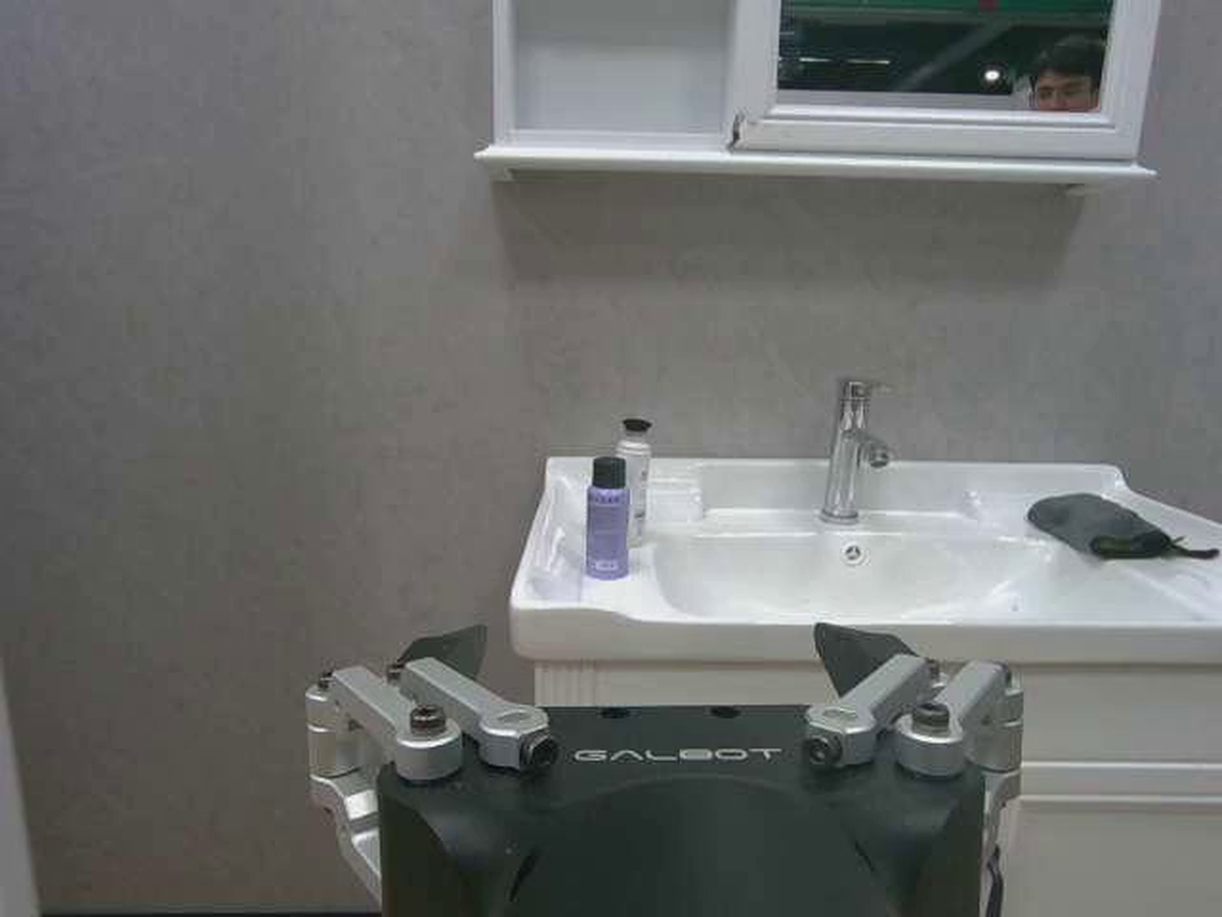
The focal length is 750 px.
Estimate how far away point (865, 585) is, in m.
0.951
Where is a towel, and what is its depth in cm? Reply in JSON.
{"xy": [1096, 524], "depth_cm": 88.2}
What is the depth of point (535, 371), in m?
1.025
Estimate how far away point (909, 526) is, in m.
0.997
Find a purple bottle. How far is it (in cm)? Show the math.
Position in the image: (608, 518)
Edges: (608, 457), (608, 579)
Size in pixels = 579 − 457 = 122 px
Physical size ≈ 12.7 cm
Distance = focal length × physical size / size in pixels = 750 × 12.7 / 122 = 78.1 cm
